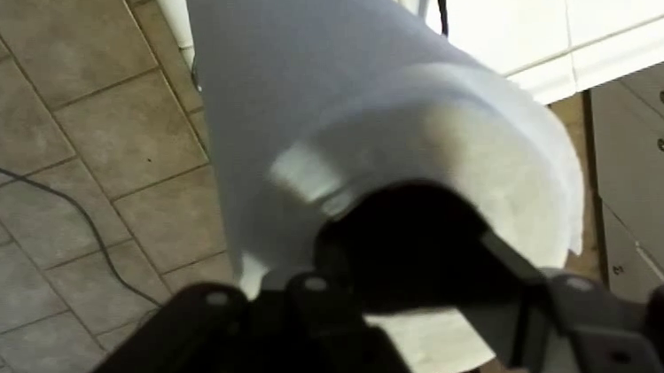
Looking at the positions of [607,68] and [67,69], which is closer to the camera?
[607,68]

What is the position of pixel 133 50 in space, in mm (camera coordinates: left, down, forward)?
(471, -323, 1507)

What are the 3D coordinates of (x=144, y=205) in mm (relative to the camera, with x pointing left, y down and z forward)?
(520, 54, 1759)

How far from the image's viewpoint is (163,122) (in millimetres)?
1628

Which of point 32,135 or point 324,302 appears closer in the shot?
point 324,302

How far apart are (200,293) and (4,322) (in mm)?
2061

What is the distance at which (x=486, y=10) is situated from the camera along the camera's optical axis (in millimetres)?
631

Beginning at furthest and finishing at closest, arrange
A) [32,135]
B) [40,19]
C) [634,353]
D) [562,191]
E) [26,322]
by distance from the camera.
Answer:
[26,322] → [32,135] → [40,19] → [562,191] → [634,353]

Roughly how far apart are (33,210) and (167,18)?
132.9 centimetres

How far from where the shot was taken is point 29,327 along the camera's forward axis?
1.929m

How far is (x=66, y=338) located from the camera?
198.4 centimetres

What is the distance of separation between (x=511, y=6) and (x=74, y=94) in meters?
1.208

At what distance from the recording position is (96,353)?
204.1 centimetres

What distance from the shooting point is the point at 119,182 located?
5.580 feet

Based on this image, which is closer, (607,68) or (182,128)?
(607,68)

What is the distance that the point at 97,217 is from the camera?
5.739 feet

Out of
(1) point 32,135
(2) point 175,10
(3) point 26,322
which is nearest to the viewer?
(2) point 175,10

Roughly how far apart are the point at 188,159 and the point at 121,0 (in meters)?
0.448

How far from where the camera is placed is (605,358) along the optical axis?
0.102m

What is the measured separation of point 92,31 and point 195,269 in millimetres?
773

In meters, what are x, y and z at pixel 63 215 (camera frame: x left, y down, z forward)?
(0.736, 0.080, 1.729)

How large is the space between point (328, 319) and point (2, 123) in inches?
65.20

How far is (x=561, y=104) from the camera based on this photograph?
6.013ft
